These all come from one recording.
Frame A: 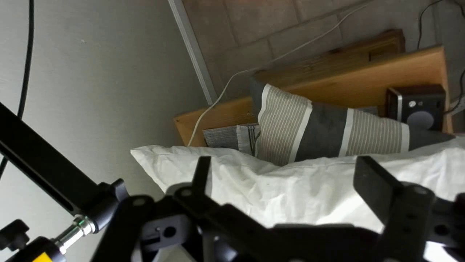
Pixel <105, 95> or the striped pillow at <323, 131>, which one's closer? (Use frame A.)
the striped pillow at <323, 131>
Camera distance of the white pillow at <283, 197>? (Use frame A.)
approximately 386 millimetres
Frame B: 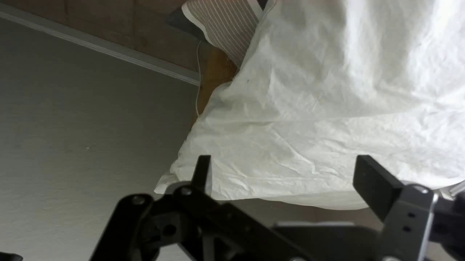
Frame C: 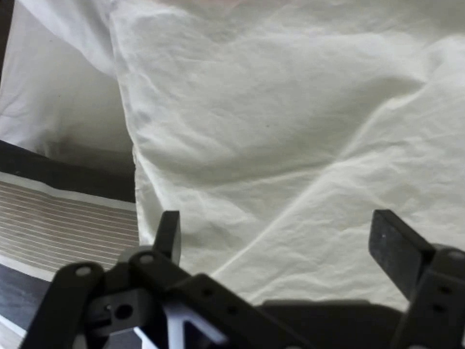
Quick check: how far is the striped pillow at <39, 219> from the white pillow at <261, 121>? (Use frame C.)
approximately 258 millimetres
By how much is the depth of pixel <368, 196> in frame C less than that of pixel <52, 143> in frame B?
548 millimetres
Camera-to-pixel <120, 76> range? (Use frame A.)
approximately 976 millimetres
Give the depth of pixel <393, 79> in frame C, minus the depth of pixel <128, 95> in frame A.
-748 millimetres
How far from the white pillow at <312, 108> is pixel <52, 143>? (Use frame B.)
approximately 865 millimetres
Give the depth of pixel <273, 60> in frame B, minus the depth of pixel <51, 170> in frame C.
-145 millimetres
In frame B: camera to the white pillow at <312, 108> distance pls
approximately 251 millimetres
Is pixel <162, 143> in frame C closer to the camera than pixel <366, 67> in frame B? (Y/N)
N
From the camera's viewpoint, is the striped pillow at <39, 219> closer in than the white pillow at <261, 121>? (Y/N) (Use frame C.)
N
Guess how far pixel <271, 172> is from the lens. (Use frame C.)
approximately 268 millimetres
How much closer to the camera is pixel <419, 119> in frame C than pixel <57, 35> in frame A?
535 millimetres
